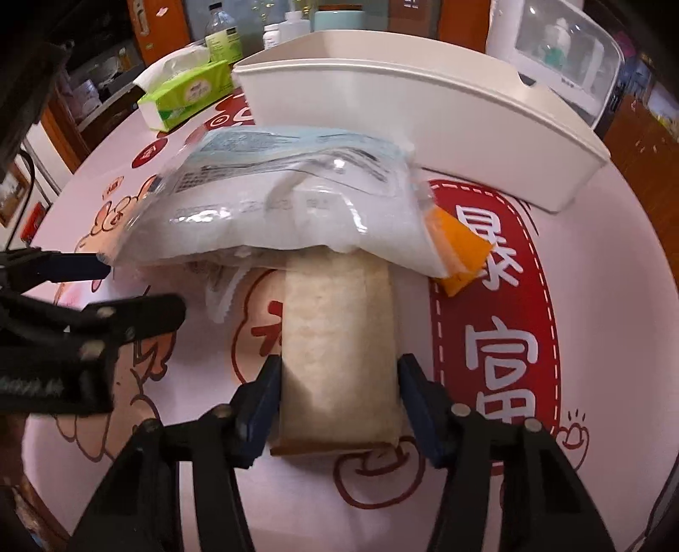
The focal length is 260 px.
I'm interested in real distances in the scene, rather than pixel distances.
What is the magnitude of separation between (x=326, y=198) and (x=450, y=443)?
3.66 inches

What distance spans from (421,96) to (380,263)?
4.67 inches

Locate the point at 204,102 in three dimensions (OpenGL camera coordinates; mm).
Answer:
(-204, 285, -272)

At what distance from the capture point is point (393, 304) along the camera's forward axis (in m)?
0.128

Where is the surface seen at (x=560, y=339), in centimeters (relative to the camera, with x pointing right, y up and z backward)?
(15.0, -3.2, -12.7)

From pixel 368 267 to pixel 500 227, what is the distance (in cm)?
11.7

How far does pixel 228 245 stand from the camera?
88 millimetres

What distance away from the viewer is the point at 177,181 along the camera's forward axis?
10.0cm

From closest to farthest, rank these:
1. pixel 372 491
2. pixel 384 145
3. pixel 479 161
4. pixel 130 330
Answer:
1. pixel 130 330
2. pixel 372 491
3. pixel 384 145
4. pixel 479 161

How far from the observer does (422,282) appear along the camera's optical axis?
0.147m

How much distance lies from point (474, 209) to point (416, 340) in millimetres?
117

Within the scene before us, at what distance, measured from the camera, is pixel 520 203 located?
0.589ft

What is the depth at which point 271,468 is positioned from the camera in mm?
104

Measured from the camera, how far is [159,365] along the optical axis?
4.96 inches

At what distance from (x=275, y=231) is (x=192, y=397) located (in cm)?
10.4

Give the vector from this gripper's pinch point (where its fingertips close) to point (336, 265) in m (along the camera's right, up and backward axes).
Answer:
(-0.003, 0.051, -0.010)

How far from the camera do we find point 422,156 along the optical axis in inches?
7.02

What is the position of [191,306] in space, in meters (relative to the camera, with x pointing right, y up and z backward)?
(-0.093, -0.009, -0.142)

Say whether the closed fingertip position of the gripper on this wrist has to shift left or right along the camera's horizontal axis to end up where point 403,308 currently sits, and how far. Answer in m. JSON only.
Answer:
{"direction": "right", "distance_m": 0.034}

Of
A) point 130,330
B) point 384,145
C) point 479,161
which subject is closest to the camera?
point 130,330

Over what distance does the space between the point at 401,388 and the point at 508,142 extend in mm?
180

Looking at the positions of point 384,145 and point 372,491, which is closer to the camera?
point 372,491

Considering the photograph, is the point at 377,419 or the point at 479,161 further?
the point at 479,161

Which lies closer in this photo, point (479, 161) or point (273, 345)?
point (273, 345)

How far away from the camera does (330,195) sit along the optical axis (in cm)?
9.1

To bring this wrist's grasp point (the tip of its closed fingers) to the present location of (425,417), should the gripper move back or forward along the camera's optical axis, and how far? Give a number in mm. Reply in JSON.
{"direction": "back", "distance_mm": 52}

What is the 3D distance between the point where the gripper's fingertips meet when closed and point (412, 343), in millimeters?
38
